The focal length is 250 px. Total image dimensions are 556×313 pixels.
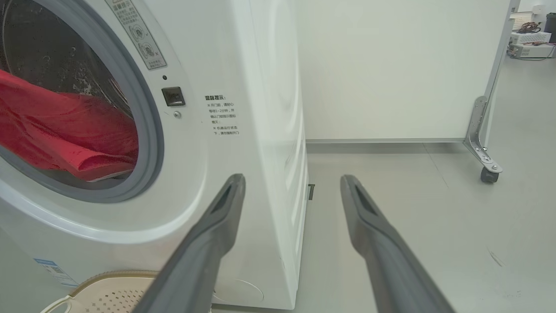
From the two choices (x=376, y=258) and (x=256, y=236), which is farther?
(x=256, y=236)

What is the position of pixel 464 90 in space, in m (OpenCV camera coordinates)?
(0.616, -0.219, 0.802)

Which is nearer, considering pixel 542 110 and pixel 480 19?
pixel 480 19

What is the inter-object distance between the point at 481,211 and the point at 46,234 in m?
1.063

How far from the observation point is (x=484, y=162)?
30.26 inches

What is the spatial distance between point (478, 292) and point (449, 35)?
2.326 feet

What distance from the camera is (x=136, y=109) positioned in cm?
30.0

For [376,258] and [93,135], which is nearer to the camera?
[376,258]

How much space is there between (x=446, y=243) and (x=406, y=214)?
0.129 meters

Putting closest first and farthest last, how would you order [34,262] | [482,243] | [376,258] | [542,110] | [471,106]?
[376,258]
[482,243]
[34,262]
[471,106]
[542,110]

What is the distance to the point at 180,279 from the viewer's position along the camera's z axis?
0.193ft

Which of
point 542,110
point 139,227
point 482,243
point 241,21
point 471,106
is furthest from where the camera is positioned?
point 542,110

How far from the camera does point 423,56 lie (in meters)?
0.774

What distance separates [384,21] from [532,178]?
0.708 metres

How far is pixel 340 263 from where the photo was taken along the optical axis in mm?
586

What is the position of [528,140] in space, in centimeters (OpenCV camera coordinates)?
(102.7, -7.0, 94.9)

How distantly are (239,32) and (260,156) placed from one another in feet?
0.422

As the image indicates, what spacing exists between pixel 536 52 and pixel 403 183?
2.446 m

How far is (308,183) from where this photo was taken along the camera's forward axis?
2.867 feet

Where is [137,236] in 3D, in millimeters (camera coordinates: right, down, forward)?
(-250, 140, 419)

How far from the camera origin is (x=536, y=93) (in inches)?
53.39

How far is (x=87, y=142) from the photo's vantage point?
35.1 cm

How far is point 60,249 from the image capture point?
0.471 metres
